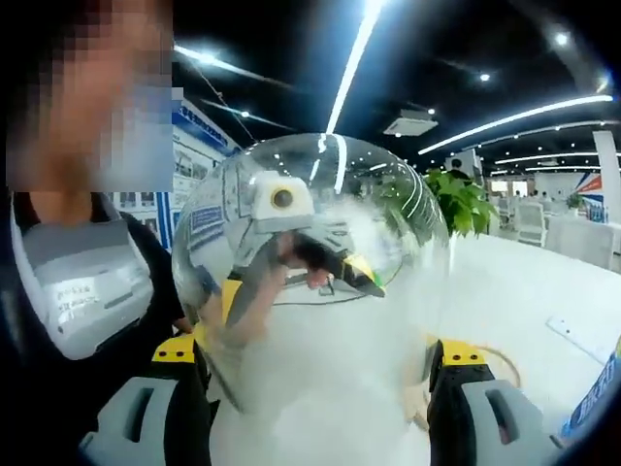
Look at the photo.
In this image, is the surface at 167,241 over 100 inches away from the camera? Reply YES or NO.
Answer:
NO
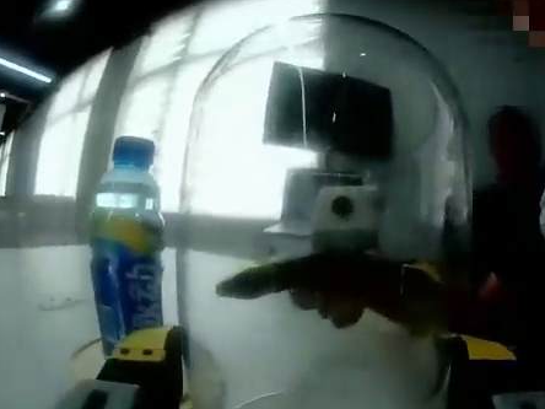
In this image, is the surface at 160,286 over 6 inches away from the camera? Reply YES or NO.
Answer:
YES
